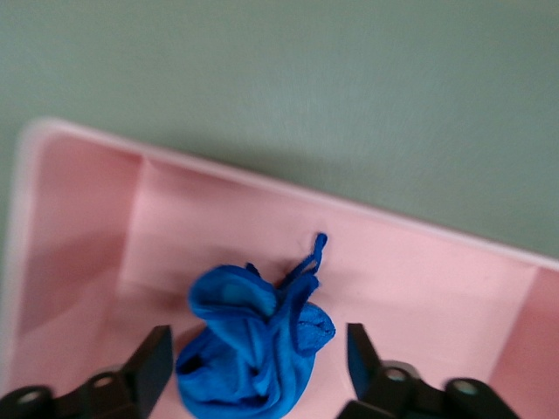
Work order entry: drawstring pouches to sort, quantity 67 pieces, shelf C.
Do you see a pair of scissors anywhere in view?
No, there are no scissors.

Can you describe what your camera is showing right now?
A crumpled blue fabric item with a cord lies in a pink container on a greenish surface, with two black gripper fingers on either side of it.

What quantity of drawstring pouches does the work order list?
67 pieces

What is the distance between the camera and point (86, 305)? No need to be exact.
8in

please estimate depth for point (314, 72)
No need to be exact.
9in

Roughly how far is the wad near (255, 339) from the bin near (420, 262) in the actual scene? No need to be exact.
5in

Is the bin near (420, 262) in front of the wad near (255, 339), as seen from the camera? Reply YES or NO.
NO

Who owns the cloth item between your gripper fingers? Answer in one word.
Unknown

